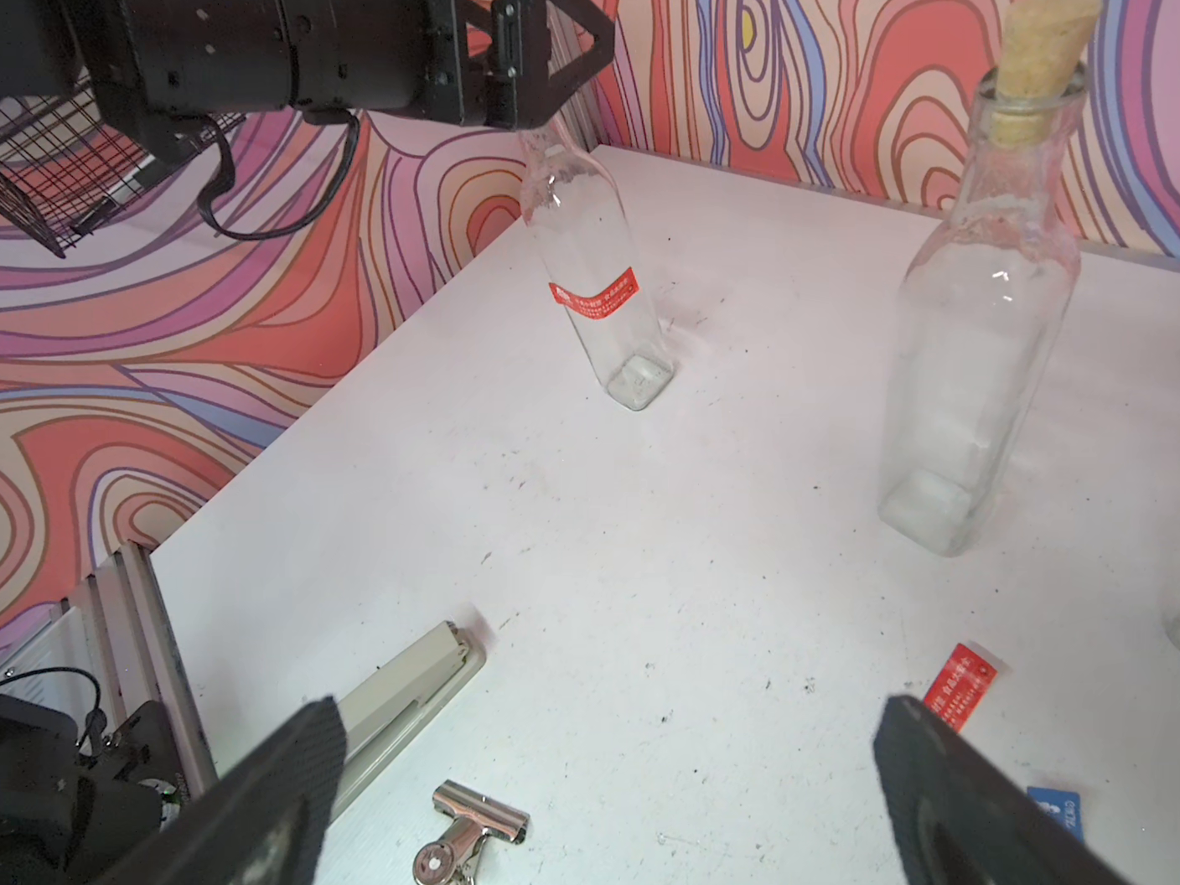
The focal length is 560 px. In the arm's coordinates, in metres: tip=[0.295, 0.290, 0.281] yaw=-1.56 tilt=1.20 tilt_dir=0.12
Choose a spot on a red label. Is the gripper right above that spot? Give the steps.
Red label: pixel (599, 307)
Going straight down, the gripper lands at: (756, 874)
Gap right in the image ≈ -0.057 m
Gap up in the image ≈ 0.298 m
Image right, in the arm's axes = (cos(yaw), sin(yaw)) = (cos(-1.56), sin(-1.56)) = (0.011, -1.000)
Image up, in the arm's axes = (-sin(yaw), cos(yaw)) = (1.000, 0.011)
Move = gap right · image right + gap up · image up = -0.057 · (0.011, -1.000) + 0.298 · (1.000, 0.011) = (0.297, 0.060) m
Target = tip + move = (0.295, 0.290) + (0.297, 0.060) = (0.592, 0.350) m
Length of the move = √(0.297² + 0.060²) = 0.303 m
Lined up (within 0.02 m)? 0.303 ≥ 0.02, so no
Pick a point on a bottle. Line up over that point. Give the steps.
Bottle: pixel (985, 292)
Going straight down, the gripper lands at: (756, 874)
Gap right in the image ≈ 0.128 m
Gap up in the image ≈ 0.153 m
Image right, in the arm's axes = (cos(yaw), sin(yaw)) = (cos(-1.56), sin(-1.56)) = (0.011, -1.000)
Image up, in the arm's axes = (-sin(yaw), cos(yaw)) = (1.000, 0.011)
Move = gap right · image right + gap up · image up = 0.128 · (0.011, -1.000) + 0.153 · (1.000, 0.011) = (0.154, -0.126) m
Target = tip + move = (0.295, 0.290) + (0.154, -0.126) = (0.449, 0.164) m
Length of the move = √(0.154² + (-0.126)²) = 0.199 m
Lined up already (within 0.02 m)? 0.199 ≥ 0.02, so no
